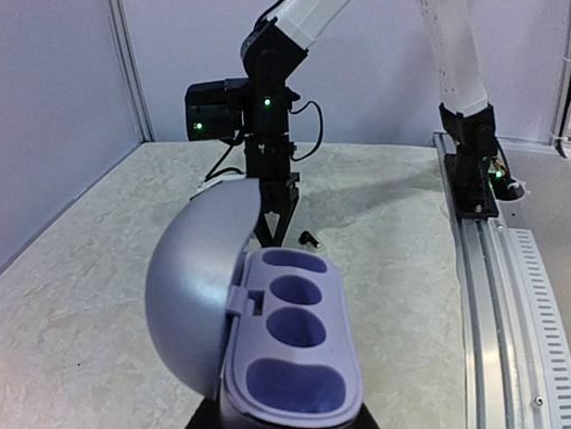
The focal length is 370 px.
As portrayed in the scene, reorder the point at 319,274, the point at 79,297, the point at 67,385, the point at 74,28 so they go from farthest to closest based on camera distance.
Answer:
the point at 74,28
the point at 79,297
the point at 67,385
the point at 319,274

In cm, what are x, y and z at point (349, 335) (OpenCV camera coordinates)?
(1.4, 2.6, 7.7)

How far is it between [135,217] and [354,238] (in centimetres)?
37.4

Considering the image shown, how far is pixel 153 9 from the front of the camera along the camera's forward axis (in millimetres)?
743

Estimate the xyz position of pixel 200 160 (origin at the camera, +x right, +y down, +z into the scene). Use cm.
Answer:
(-18.1, -11.5, 76.4)

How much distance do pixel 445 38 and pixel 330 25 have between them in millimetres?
340

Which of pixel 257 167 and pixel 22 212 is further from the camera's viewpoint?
pixel 22 212

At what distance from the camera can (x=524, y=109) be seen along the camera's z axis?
0.66 metres

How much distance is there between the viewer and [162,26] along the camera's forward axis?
767 millimetres

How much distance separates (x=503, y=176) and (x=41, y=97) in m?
0.89

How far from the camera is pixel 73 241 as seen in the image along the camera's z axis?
0.57 m

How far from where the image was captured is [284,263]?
0.10m

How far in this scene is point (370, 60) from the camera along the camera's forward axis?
70.4 cm

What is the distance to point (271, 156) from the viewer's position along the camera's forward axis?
1.433 ft

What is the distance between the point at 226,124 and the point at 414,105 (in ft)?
1.58

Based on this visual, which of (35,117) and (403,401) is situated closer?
(403,401)

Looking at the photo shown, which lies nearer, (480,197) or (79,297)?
(79,297)

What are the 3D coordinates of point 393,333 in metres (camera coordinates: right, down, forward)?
(0.115, 0.128, 0.370)

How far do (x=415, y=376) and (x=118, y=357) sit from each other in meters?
0.32

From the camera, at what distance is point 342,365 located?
0.07m

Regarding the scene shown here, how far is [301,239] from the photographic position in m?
0.51

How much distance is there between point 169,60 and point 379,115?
1.688ft

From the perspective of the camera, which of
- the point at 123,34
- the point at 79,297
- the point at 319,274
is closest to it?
the point at 319,274
